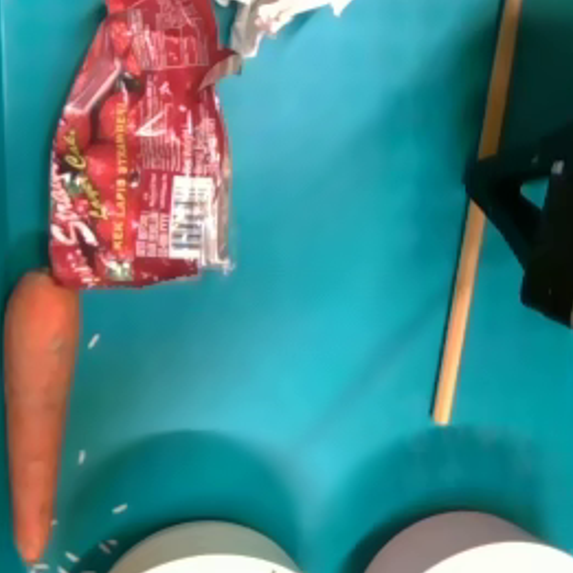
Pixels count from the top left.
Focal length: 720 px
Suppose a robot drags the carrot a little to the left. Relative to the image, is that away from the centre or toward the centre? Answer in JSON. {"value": "away from the centre"}
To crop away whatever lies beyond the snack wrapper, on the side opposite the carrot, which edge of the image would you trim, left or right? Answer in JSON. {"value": "right"}
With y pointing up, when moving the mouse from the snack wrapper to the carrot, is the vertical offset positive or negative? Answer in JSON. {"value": "negative"}
